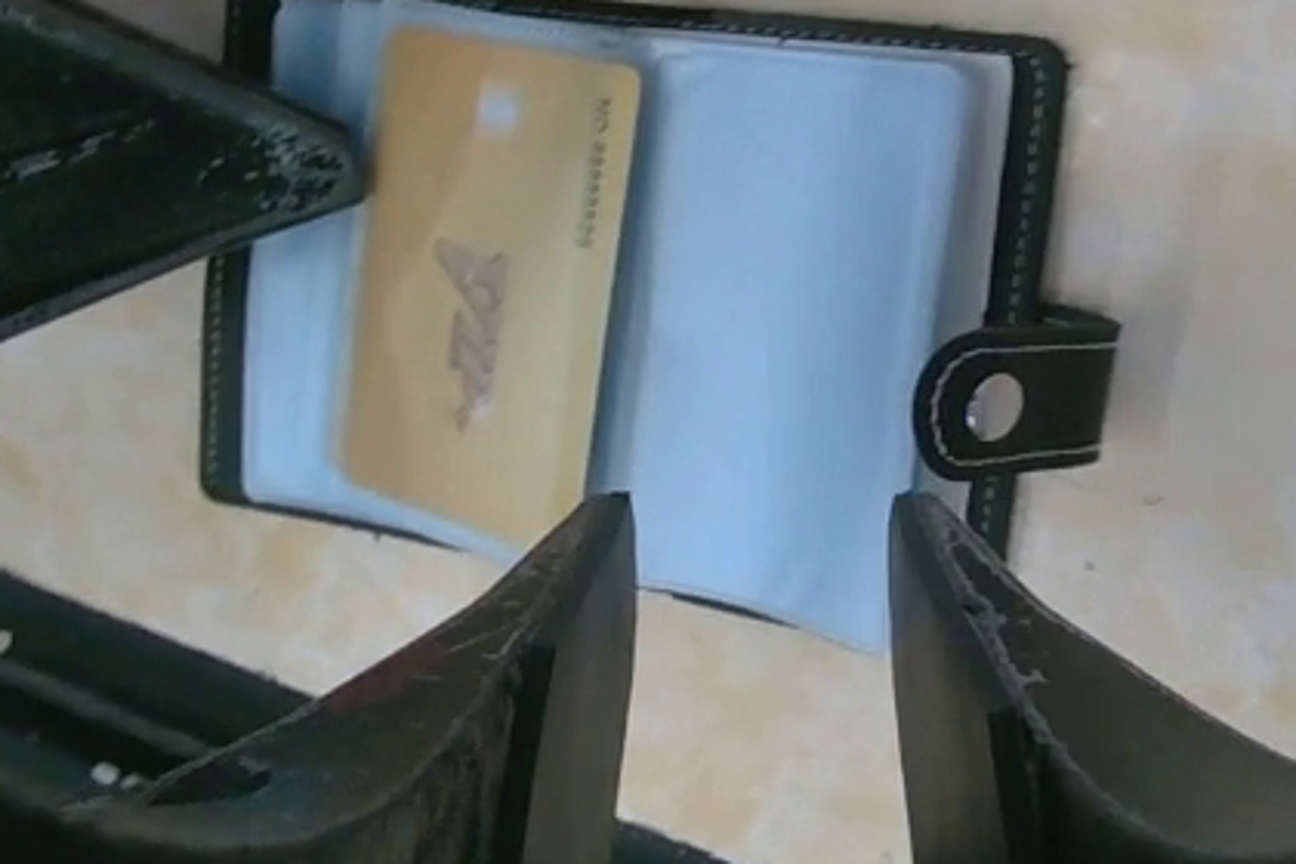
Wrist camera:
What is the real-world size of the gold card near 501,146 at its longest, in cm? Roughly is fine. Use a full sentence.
Tip to tip, the gold card near 501,146 measures about 9 cm.
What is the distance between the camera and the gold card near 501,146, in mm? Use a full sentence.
The distance between the lens and the gold card near 501,146 is 226 mm.
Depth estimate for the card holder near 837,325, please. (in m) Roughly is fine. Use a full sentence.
In camera coordinates, the card holder near 837,325 has a depth of 0.22 m.
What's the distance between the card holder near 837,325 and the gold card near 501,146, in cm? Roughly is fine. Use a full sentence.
The 3D distance between the card holder near 837,325 and the gold card near 501,146 comes to 6 cm.
